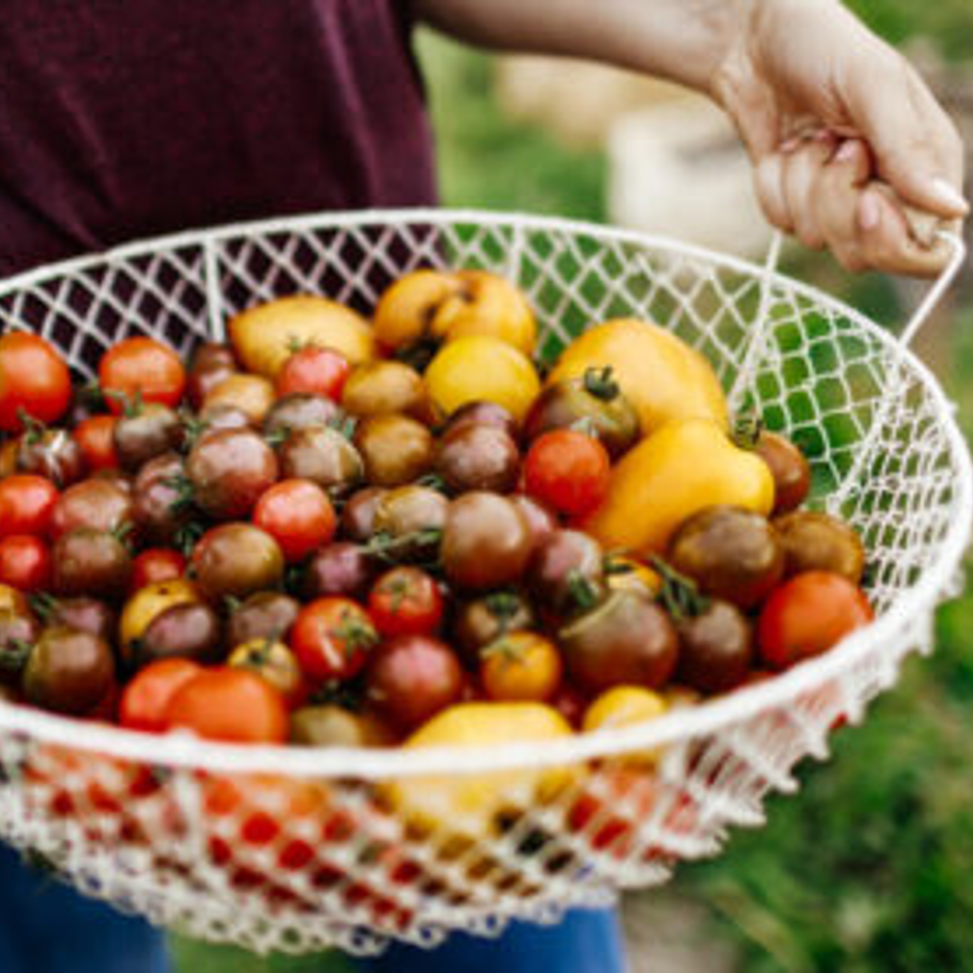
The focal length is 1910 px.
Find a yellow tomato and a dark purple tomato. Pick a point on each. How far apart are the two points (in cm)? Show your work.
Yellow tomato: pixel (481, 789), depth ≈ 57.3 cm
Dark purple tomato: pixel (729, 554), depth ≈ 65.7 cm
Difference across the image ≈ 11.5 cm
Depth difference = 65.7 - 57.3 = 8.4 cm
Total distance = √(difference across the image² + depth difference²) = √(11.5² + 8.4²) = 14.2 cm
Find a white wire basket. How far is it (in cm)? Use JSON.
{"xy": [337, 799], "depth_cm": 56.9}
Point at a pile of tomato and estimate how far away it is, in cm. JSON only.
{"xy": [372, 530], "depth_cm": 70.5}
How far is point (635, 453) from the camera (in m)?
0.719
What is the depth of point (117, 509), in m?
0.736
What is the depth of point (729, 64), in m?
0.798
